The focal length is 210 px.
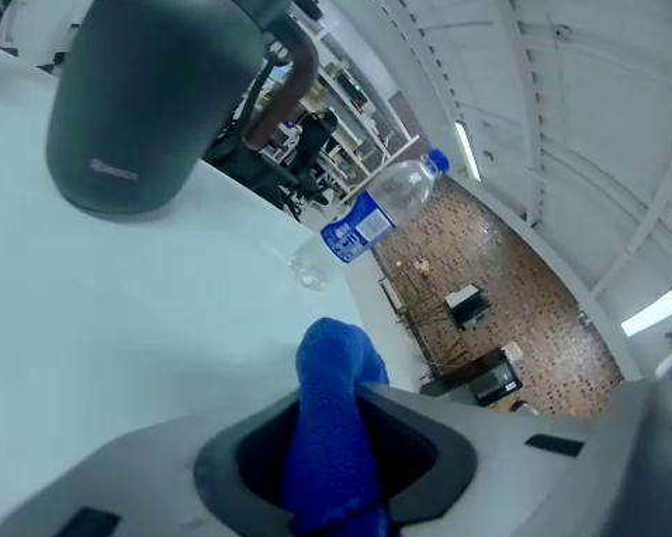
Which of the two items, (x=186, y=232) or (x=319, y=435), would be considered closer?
(x=319, y=435)

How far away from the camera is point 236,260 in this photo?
215 mm

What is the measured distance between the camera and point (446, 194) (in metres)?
4.176

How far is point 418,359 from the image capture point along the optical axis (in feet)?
9.915

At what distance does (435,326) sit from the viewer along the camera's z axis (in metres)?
3.371

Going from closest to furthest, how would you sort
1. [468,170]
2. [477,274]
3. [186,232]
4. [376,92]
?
[186,232]
[376,92]
[477,274]
[468,170]

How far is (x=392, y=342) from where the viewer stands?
8.944 ft

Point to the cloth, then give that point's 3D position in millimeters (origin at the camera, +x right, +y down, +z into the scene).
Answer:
(333, 409), at (0, 54, 72)

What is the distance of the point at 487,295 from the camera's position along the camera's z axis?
3.104m

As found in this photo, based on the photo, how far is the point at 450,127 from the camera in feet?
10.763

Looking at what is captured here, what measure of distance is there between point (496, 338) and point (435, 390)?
1.466 m

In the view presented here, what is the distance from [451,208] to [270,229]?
4589mm

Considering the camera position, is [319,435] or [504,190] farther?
[504,190]

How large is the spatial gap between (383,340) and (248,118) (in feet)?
8.404

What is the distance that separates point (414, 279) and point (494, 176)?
8.302ft

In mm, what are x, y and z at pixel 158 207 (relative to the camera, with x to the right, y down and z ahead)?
(-161, -57, 153)

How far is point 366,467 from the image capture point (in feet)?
0.212

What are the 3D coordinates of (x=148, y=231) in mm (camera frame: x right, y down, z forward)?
(-161, -33, 143)
